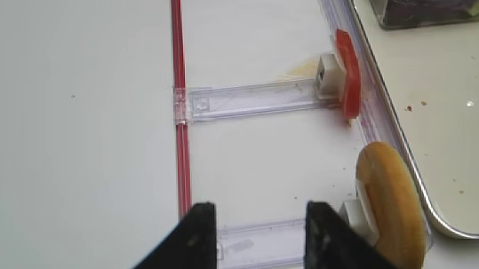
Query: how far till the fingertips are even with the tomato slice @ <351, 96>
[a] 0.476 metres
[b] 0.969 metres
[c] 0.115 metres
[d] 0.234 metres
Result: [d] 0.234 metres
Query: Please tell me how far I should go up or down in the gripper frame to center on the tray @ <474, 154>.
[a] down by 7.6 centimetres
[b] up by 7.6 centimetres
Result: [a] down by 7.6 centimetres
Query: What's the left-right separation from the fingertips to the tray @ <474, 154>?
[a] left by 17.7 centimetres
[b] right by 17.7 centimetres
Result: [b] right by 17.7 centimetres
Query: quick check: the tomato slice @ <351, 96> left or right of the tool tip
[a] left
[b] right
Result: [b] right
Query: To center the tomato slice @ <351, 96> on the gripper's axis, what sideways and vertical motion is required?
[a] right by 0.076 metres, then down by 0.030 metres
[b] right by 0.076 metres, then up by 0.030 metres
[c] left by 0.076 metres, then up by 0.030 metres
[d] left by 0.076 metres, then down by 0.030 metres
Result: [a] right by 0.076 metres, then down by 0.030 metres
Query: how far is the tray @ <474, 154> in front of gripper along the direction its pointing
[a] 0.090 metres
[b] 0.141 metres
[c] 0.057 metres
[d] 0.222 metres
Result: [d] 0.222 metres
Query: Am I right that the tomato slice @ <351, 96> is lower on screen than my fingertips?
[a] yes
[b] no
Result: [b] no
